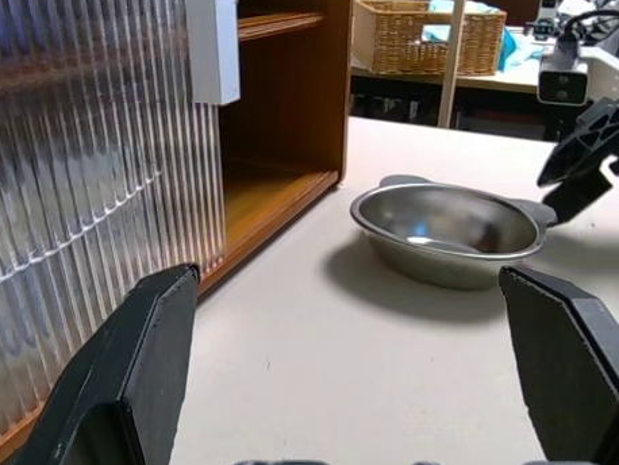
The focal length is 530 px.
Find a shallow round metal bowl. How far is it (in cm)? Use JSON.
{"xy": [443, 234], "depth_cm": 45.3}
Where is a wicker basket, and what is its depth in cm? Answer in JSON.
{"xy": [387, 25], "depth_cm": 111.2}
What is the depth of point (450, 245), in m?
0.446
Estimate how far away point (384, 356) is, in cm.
31.4
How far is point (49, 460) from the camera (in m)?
0.062
